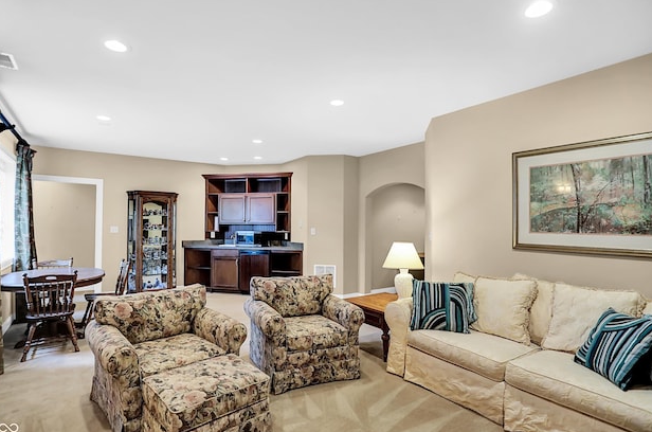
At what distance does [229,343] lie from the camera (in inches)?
99.8

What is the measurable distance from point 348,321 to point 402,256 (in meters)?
1.19

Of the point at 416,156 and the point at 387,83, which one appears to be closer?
the point at 387,83

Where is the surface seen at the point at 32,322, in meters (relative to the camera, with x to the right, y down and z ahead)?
(-2.95, 1.07, 3.54)

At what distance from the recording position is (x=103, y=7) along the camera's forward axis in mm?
2043

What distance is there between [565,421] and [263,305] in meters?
2.29

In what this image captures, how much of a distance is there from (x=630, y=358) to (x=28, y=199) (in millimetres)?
6671

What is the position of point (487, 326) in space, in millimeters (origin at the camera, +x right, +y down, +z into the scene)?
(1357, 930, 2950)

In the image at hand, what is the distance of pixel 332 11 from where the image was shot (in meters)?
2.05

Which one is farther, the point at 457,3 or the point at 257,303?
the point at 257,303

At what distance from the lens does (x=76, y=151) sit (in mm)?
6051

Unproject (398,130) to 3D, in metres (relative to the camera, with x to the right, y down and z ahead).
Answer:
(0.96, -1.13, 4.68)

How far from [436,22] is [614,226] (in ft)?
6.89

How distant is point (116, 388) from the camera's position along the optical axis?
7.03ft

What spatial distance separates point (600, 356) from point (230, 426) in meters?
2.27

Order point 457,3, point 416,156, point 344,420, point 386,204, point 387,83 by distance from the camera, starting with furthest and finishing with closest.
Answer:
1. point 386,204
2. point 416,156
3. point 387,83
4. point 344,420
5. point 457,3

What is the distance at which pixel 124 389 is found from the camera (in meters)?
2.06

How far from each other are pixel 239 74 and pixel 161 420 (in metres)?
2.51

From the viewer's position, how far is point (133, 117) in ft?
13.6

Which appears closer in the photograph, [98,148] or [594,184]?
[594,184]

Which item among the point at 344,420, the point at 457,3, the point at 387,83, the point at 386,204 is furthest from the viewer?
the point at 386,204

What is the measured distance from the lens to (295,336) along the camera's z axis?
292 centimetres

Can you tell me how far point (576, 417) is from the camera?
2.06 m
